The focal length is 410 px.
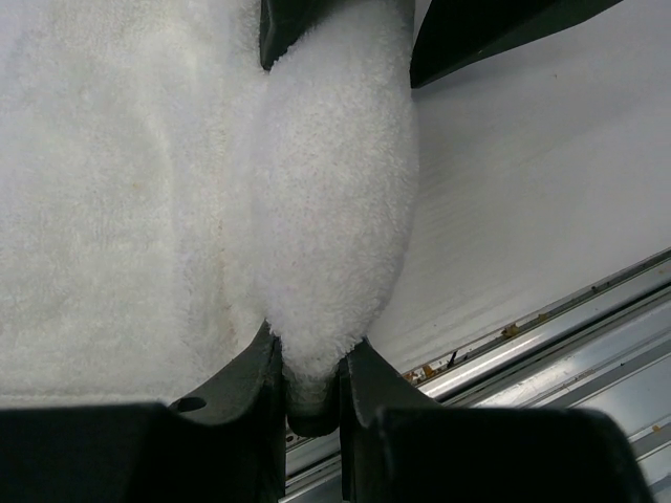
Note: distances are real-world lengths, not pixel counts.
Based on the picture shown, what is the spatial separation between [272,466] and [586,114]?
205 millimetres

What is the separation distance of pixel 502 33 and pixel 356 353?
116mm

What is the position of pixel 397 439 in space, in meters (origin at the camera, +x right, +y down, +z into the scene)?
(0.006, 0.019, 0.041)

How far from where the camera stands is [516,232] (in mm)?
185

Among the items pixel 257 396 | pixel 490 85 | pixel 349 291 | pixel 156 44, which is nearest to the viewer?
pixel 257 396

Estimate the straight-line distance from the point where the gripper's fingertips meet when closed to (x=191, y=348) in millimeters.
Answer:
51

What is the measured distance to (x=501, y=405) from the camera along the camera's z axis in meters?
0.18

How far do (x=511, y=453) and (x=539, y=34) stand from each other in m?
0.15

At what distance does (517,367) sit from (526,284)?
0.04 meters

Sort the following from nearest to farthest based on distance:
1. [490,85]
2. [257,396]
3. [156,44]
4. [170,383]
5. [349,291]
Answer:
[257,396] < [349,291] < [170,383] < [156,44] < [490,85]

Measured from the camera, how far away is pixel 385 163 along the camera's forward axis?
128 mm

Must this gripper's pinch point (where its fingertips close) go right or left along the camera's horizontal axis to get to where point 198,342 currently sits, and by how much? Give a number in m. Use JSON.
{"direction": "left", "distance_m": 0.047}

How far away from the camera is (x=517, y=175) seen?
190mm

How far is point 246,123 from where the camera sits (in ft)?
0.53

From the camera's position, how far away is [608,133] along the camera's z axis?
0.19m

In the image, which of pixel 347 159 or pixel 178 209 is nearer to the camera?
pixel 347 159

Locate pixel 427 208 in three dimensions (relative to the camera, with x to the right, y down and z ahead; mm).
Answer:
(39, -22, 188)

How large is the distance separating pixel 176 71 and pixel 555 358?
20.4 cm

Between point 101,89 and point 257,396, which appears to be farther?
point 101,89

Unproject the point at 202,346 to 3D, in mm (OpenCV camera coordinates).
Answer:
(-53, 35, 155)

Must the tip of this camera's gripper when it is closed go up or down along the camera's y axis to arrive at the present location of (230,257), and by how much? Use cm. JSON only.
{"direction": "up", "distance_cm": 2.4}

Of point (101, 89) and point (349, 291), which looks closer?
point (349, 291)

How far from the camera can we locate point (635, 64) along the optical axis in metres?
0.20

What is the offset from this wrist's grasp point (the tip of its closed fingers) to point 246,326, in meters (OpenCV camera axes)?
(-0.028, 0.002, 0.005)

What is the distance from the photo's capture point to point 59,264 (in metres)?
0.16

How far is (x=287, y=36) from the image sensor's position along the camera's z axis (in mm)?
131

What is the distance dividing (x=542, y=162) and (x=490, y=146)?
0.084 feet
